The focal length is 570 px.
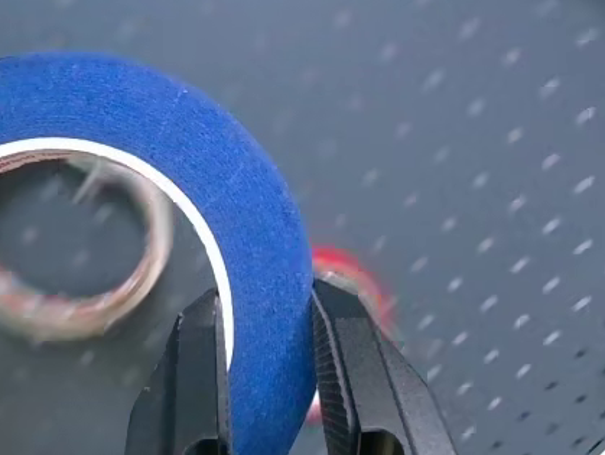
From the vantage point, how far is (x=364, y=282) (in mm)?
345

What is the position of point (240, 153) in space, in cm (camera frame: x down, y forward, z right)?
(-1.6, 12.4, -1.4)

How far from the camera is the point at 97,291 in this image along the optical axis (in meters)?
0.307

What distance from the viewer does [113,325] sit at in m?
0.312

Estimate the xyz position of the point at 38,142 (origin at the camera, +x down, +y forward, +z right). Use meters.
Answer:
(-0.018, 0.117, -0.056)

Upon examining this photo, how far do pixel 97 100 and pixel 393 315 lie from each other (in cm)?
27.3

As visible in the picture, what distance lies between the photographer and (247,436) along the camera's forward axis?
11.8 centimetres

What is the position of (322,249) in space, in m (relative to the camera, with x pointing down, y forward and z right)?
(0.013, 0.329, 0.011)

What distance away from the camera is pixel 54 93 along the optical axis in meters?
0.117

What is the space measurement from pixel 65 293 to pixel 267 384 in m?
0.219

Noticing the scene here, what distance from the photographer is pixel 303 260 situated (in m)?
0.124

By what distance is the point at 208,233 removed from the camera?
0.394ft

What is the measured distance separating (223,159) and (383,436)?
0.066 m

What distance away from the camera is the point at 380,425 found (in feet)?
0.286

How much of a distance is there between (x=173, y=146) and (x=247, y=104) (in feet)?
0.562

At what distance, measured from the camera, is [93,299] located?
307 mm
